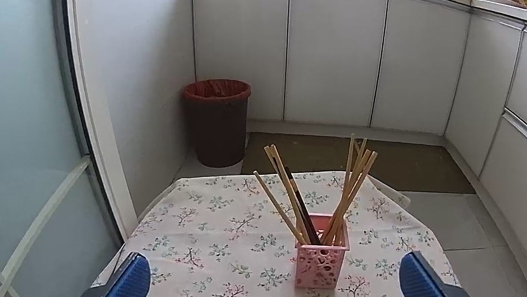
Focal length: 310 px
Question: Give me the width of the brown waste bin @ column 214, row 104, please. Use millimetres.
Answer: 226 millimetres

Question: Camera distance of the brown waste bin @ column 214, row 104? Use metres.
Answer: 1.05 metres

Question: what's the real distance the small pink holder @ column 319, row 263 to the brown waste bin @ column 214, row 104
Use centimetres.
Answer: 77 centimetres

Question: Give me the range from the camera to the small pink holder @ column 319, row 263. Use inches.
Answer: 17 inches

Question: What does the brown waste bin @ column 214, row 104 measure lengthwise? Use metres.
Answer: 0.37 metres

